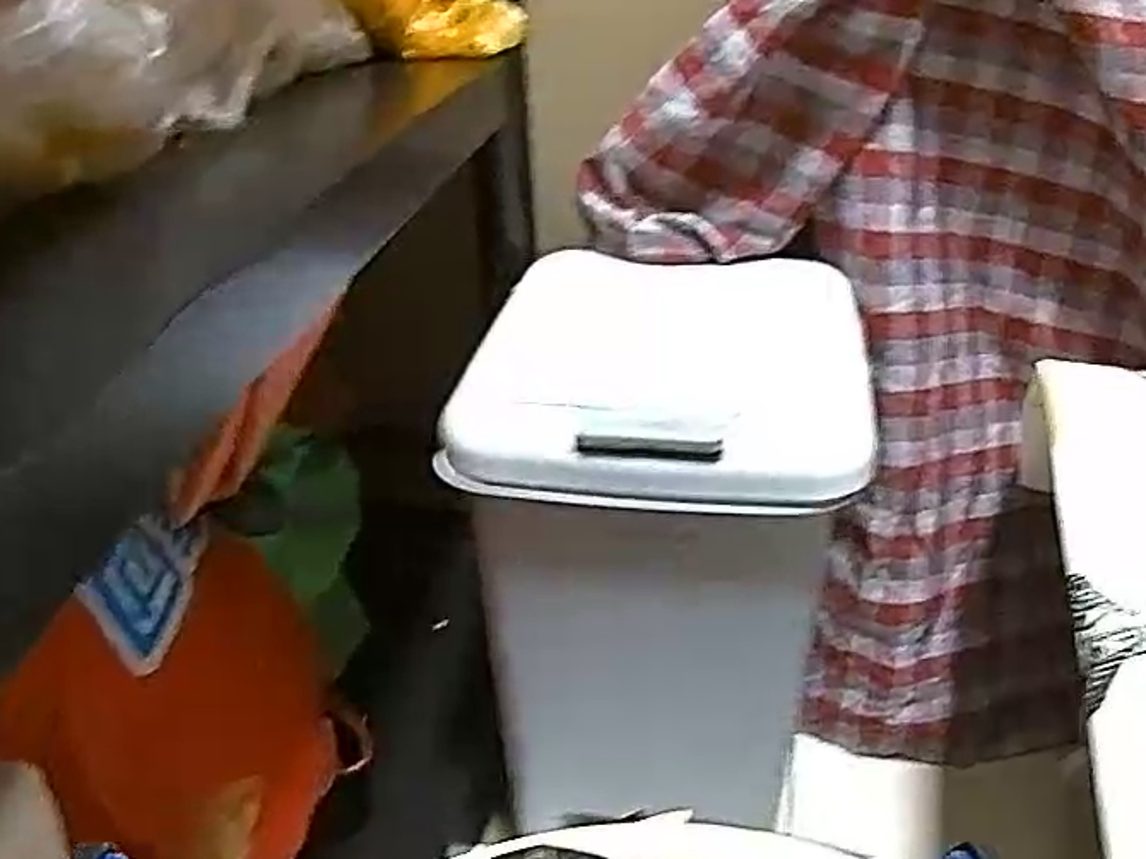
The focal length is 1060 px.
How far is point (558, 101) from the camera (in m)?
0.60
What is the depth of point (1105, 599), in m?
0.39
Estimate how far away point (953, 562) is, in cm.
65.7
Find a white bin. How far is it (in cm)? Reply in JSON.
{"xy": [657, 438], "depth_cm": 43.0}
